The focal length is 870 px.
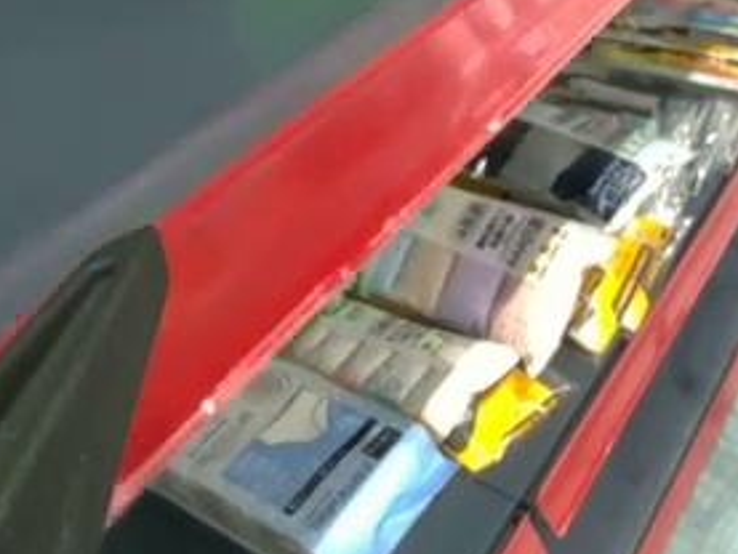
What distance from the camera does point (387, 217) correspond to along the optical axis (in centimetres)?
23.4

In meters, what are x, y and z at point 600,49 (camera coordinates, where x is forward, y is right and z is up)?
(1.035, 0.277, 0.271)

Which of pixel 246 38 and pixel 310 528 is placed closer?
pixel 246 38

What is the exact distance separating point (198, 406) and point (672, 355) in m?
1.147

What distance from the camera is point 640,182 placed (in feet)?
2.377

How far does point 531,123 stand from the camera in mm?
787

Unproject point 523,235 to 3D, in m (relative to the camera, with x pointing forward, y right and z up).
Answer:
(0.717, 0.128, 0.034)

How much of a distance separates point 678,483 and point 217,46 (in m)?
1.023

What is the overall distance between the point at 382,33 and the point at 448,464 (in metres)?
0.441

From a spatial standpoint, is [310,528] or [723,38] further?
[723,38]

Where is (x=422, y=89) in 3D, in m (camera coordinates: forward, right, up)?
(0.247, 0.015, 0.052)

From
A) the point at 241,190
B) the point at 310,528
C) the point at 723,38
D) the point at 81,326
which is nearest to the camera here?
the point at 81,326

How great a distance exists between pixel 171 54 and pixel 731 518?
3.792ft

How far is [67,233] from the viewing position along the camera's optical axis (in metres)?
0.185

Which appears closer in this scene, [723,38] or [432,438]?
[432,438]

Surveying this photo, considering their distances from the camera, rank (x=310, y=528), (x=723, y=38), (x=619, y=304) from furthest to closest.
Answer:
1. (x=723, y=38)
2. (x=619, y=304)
3. (x=310, y=528)

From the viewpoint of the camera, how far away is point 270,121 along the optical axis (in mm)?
214

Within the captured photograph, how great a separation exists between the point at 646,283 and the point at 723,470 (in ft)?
2.039

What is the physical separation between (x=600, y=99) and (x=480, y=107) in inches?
26.81

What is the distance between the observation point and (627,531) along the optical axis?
103.4cm

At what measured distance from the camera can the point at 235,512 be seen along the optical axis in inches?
23.25

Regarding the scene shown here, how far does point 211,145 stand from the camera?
0.205 meters

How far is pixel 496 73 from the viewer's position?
0.271 m
